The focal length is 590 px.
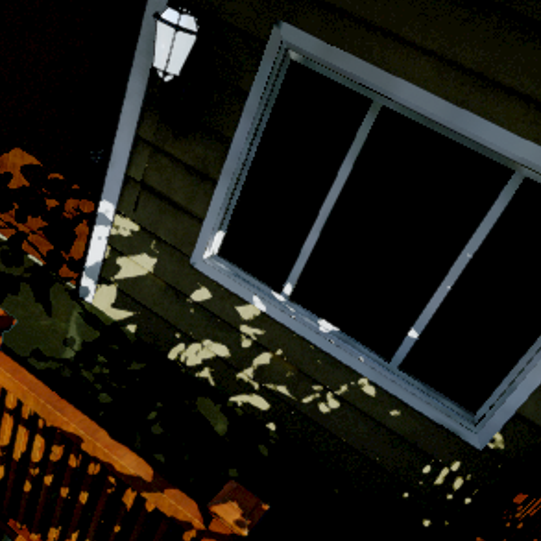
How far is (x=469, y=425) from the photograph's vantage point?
319cm

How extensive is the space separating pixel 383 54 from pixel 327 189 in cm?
67

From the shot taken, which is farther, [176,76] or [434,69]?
[176,76]

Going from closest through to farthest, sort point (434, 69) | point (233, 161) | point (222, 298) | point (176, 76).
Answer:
point (434, 69)
point (176, 76)
point (233, 161)
point (222, 298)

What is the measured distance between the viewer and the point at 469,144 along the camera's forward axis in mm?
2933

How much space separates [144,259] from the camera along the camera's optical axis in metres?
3.87

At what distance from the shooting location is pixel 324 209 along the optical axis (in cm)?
331

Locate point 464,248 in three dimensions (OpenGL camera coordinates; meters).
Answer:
(0.94, 0.07, -3.06)

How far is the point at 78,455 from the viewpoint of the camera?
195cm

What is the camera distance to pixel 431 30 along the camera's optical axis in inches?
113

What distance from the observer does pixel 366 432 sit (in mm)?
3461

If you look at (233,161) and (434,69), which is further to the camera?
(233,161)

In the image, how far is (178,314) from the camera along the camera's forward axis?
386 cm

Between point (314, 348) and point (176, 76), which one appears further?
point (314, 348)

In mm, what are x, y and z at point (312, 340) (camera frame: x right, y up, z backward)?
(238, -435, -3468)

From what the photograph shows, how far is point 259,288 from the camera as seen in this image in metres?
3.57

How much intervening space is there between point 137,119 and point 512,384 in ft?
8.37

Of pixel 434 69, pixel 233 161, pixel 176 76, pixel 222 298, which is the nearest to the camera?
pixel 434 69

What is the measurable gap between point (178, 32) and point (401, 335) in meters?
1.90

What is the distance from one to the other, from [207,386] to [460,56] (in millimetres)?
2320

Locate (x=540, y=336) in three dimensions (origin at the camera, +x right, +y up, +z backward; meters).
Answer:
(1.29, -0.35, -2.97)

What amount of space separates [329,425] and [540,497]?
119 centimetres

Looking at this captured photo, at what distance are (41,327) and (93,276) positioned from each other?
1.80 feet
